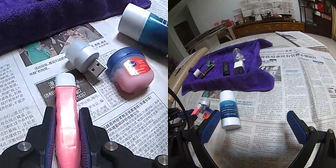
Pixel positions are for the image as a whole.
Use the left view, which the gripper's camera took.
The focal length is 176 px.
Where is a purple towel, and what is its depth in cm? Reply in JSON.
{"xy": [0, 30], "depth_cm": 15.0}
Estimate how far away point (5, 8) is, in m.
0.213
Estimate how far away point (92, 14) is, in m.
0.197
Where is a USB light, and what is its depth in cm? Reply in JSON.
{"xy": [83, 58], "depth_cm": 14.2}
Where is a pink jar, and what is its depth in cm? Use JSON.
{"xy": [130, 73], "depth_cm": 13.5}
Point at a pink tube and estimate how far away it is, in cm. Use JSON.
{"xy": [66, 127], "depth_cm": 11.3}
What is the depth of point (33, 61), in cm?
16.3
